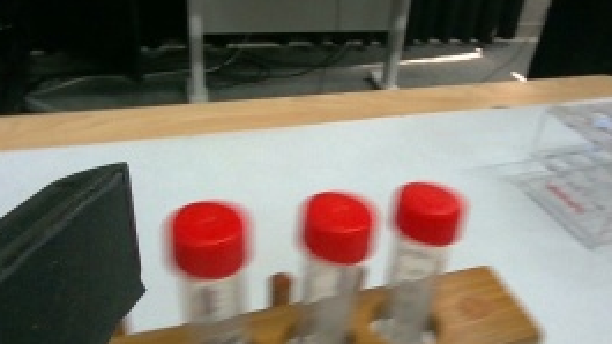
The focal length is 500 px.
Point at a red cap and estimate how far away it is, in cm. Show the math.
Pixel: (336, 213)
Edges: (306, 224), (370, 232)
Apparent size = sqrt((370 - 306)**2 + (232 - 224)**2) = 64 px
Actual size ~ 1.7 cm
Distance = focal length * actual size / apparent size = 500 * 1.7 / 64 = 13.3 cm
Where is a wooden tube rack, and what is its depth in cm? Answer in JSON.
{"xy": [486, 331], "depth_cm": 16.6}
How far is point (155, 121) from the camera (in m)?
0.469
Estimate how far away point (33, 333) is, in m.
0.061
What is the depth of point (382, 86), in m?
2.011
